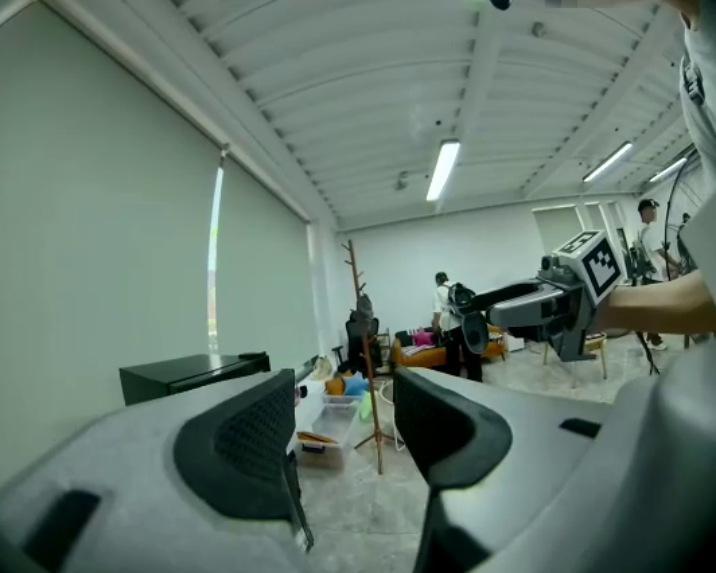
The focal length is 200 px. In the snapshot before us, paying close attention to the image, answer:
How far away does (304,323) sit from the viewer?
248.6 centimetres

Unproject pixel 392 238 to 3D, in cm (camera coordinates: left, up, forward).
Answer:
(-63.5, 86.8, 364.2)

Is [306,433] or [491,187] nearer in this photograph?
[306,433]

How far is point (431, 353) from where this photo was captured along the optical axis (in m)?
2.864

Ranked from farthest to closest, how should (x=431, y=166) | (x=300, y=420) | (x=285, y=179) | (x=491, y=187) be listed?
(x=491, y=187)
(x=431, y=166)
(x=285, y=179)
(x=300, y=420)

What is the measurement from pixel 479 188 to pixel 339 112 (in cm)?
276.4

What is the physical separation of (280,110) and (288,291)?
181.2 centimetres

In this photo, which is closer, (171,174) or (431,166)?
(171,174)

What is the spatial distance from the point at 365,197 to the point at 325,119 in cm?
160.8

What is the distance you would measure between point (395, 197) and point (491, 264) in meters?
2.072

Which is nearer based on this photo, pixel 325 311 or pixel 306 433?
pixel 306 433

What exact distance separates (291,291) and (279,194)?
1.144m

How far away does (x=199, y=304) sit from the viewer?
3.386ft

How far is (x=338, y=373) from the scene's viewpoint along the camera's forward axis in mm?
2498

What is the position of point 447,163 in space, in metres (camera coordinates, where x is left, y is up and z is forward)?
(-0.960, 1.265, 1.834)

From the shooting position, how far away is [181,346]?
86.6 cm

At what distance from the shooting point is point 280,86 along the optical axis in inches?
42.76

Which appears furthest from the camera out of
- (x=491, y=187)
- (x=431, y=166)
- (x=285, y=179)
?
(x=491, y=187)

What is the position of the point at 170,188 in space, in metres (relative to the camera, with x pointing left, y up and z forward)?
(1.074, 0.545, 0.812)

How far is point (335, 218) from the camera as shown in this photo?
143.46 inches

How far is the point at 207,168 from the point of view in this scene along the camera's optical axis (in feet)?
3.582

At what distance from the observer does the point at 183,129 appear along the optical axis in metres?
0.827

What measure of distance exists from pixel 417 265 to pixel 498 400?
3641 millimetres
